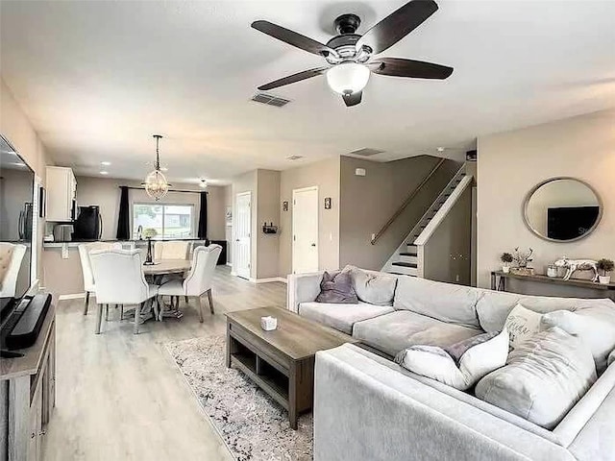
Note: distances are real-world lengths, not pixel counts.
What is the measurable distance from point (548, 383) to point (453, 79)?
8.05ft

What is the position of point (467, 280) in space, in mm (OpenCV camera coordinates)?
(2850, 899, 6262)

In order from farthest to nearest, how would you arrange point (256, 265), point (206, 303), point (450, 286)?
point (256, 265) > point (206, 303) > point (450, 286)

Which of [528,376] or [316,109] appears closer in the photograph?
[528,376]

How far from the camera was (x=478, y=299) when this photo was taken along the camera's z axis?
116 inches

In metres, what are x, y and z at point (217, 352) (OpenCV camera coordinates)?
(-0.90, 1.22, 3.51)

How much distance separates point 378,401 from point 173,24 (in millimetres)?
2283

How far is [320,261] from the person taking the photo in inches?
265

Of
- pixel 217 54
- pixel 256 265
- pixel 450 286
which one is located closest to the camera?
pixel 217 54

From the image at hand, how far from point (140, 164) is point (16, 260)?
19.3 ft

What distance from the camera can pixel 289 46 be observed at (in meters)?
2.35

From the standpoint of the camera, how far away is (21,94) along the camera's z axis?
3.26 m

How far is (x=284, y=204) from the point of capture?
7.86 meters

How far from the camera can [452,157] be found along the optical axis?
6.33m

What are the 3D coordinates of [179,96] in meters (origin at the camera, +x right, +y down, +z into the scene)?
(-1.20, -1.25, 3.28)

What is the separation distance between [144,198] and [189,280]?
6.69 metres

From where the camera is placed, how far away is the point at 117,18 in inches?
80.2

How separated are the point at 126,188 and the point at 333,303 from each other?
8.25 m

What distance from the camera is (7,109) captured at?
10.4 feet

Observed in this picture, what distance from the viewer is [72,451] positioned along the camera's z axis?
203cm

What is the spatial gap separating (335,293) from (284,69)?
2329mm

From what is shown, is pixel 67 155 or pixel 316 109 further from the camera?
pixel 67 155

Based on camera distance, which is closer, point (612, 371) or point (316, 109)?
point (612, 371)
